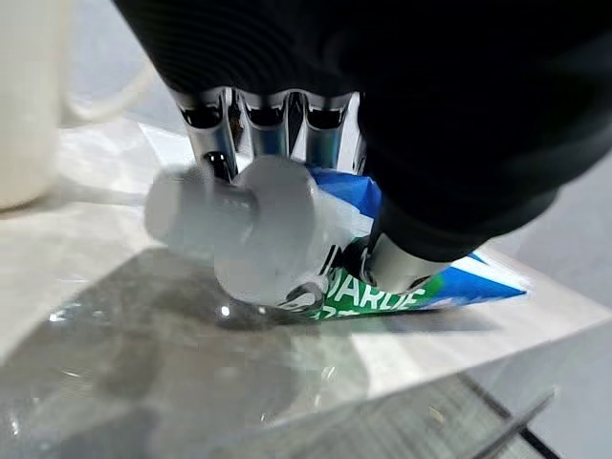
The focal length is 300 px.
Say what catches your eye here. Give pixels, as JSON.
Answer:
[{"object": "tube", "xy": [425, 295]}]

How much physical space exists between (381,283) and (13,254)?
0.446 ft

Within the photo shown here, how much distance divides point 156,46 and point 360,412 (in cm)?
12.9

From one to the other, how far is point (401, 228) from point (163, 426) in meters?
0.086

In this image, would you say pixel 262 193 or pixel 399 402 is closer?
pixel 262 193

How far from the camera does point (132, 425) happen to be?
3.04 inches

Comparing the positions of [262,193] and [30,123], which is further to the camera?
[30,123]

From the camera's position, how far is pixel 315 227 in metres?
0.098

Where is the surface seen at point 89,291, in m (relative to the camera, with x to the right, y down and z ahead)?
(-0.080, 0.016, 0.108)

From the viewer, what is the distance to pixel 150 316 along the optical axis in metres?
0.101

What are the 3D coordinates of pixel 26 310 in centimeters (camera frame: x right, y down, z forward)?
(-8.8, 2.0, 9.1)

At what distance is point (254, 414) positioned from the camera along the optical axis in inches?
4.23

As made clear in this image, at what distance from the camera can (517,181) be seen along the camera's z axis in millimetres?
51

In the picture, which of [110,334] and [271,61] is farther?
[110,334]

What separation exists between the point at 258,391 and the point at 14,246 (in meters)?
0.108

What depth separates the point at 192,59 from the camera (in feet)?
0.219

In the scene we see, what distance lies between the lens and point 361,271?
0.122 m

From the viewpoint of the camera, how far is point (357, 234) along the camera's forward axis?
0.416 feet
